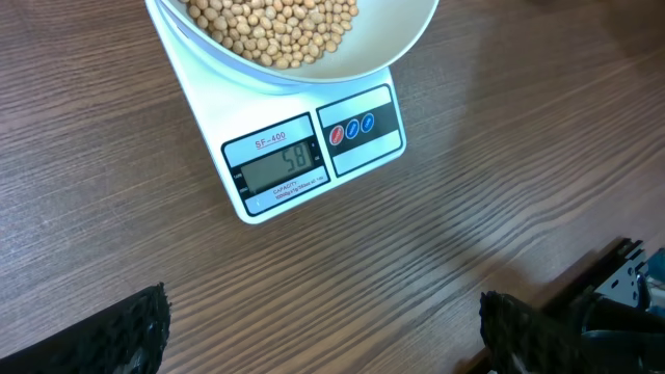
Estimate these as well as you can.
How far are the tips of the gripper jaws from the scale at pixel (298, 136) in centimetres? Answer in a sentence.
I'd put it at 16.5 cm.
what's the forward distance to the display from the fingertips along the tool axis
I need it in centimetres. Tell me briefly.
Approximately 14.7 cm.
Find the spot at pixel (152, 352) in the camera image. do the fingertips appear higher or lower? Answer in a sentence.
The fingertips are higher in the camera image.
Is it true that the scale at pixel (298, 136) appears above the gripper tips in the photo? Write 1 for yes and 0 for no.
1.
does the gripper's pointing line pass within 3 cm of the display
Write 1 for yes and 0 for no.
0
